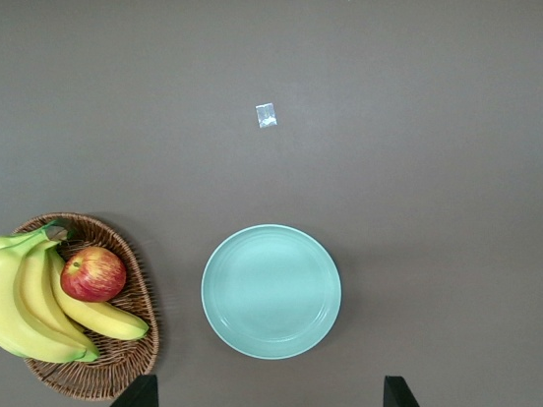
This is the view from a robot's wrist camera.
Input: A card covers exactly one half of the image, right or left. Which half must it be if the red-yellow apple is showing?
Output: right
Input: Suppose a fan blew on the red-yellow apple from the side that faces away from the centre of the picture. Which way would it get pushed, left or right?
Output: right
